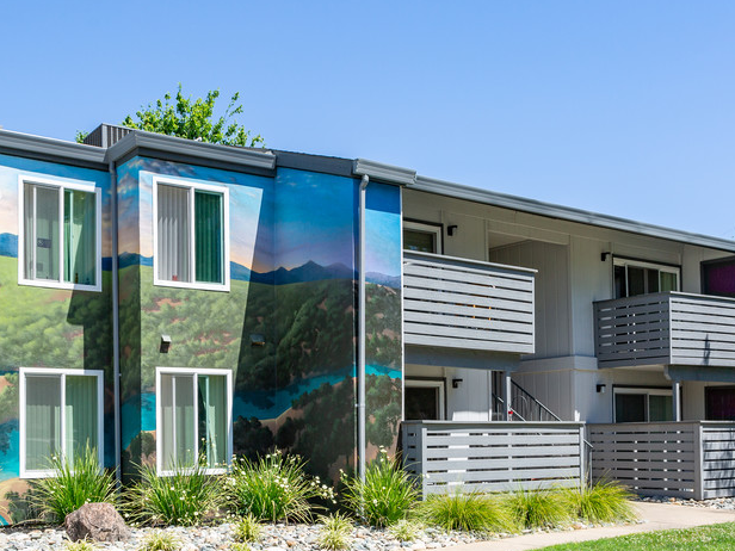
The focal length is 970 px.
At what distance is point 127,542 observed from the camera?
1213cm

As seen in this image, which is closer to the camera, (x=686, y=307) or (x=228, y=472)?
(x=228, y=472)

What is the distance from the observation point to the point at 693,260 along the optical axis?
24.9 meters

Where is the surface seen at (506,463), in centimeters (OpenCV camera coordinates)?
(235, 320, 1680)

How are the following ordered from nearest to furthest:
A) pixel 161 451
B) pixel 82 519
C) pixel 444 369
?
pixel 82 519
pixel 161 451
pixel 444 369

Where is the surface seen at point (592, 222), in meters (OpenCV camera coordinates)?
(4.45, -1.05, 20.15)

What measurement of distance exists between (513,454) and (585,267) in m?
6.97

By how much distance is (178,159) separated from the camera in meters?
15.4

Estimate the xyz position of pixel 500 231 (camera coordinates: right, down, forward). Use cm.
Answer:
(279, -91, 2115)

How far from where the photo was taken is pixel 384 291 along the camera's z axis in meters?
16.0

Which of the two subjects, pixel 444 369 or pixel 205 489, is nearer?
pixel 205 489

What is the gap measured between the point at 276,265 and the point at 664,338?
9346mm

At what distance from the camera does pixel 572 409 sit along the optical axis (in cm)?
2170

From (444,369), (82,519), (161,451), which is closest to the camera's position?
(82,519)

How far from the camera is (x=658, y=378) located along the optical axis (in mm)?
24457

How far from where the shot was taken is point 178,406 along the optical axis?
15033mm

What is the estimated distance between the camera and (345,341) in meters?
15.4

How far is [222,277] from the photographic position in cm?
1586

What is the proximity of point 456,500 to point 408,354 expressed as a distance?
306 centimetres

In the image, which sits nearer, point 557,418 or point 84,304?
point 84,304

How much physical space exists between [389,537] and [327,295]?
161 inches

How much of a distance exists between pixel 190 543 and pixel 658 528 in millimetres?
7297

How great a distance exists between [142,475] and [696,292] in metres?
15.6
